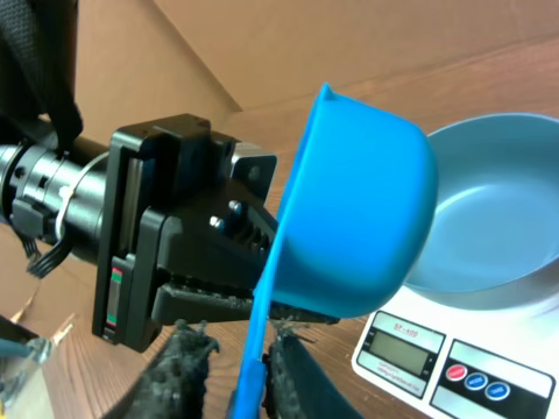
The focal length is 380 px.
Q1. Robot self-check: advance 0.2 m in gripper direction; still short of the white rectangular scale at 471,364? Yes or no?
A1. No.

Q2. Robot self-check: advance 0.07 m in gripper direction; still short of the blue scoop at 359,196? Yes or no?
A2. No.

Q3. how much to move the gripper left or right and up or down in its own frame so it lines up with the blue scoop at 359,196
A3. Right by 3.3 cm, then up by 3.0 cm.

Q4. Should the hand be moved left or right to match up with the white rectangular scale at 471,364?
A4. Right.

